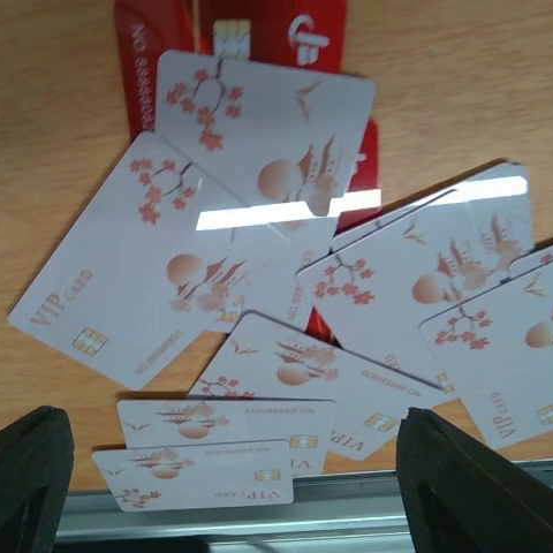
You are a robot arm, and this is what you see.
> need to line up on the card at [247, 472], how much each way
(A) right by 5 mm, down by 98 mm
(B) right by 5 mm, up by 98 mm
A
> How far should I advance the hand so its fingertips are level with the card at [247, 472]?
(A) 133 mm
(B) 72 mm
B
